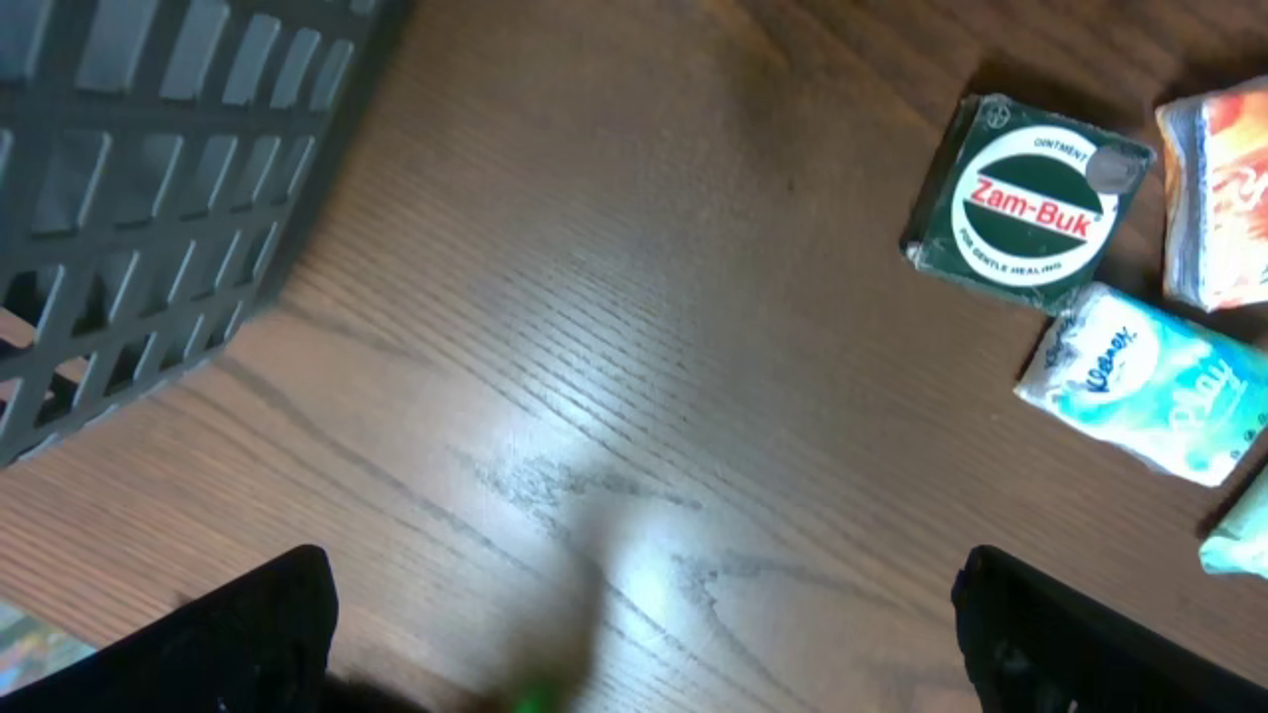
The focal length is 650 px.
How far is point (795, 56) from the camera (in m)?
0.248
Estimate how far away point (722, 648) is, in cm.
32.2
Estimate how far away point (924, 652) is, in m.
0.307
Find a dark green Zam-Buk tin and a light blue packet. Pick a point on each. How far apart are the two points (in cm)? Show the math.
Dark green Zam-Buk tin: at (1037, 177), depth ≈ 22.6 cm
Light blue packet: at (1146, 379), depth ≈ 23.3 cm
Offset in the image plane ≈ 8.4 cm
Depth offset = 23.3 - 22.6 = 0.7 cm
Straight-line distance = sqrt(offset in the image plane^2 + depth offset^2) = sqrt(8.4^2 + 0.7^2) = 8.4 cm
